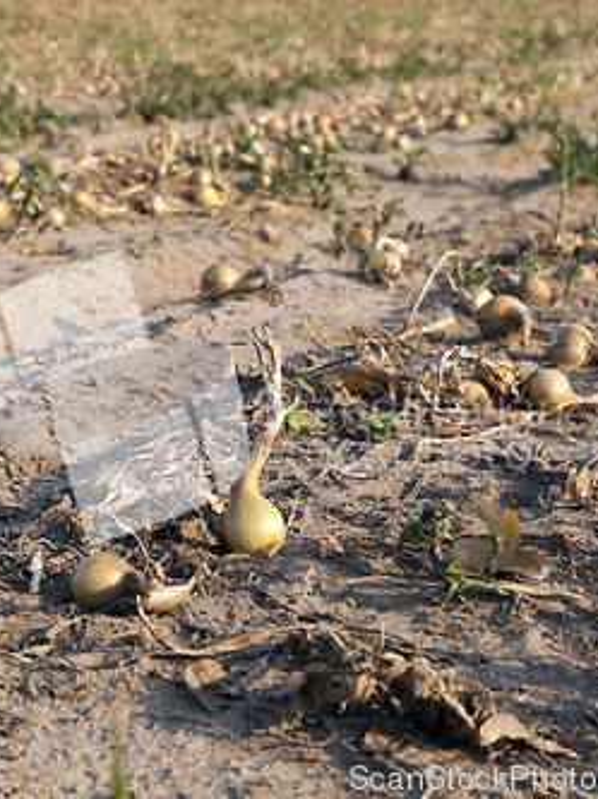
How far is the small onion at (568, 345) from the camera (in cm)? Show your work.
Endpoints: (547, 347), (593, 347)
Physical span ≈ 20.1 cm
Span in the image = 593 - 547 = 46 px
Focal length ≈ 890 px
Depth = focal length · physical span / span in the image = 890 · 20.1 / 46 = 388.9 cm
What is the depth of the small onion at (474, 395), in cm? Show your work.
Endpoints: (457, 385), (491, 402)
Physical span ≈ 14.7 cm
Span in the image = √((491 - 457)² + (402 - 385)²) = 38 px
Depth = focal length · physical span / span in the image = 890 · 14.7 / 38 = 344.3 cm
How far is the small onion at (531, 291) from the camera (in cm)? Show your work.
Endpoints: (516, 290), (550, 290)
Physical span ≈ 17.6 cm
Span in the image = 550 - 516 = 34 px
Depth = focal length · physical span / span in the image = 890 · 17.6 / 34 = 460.7 cm
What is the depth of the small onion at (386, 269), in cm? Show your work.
Endpoints: (365, 267), (402, 267)
Physical span ≈ 20.4 cm
Span in the image = 402 - 365 = 37 px
Depth = focal length · physical span / span in the image = 890 · 20.4 / 37 = 490.7 cm
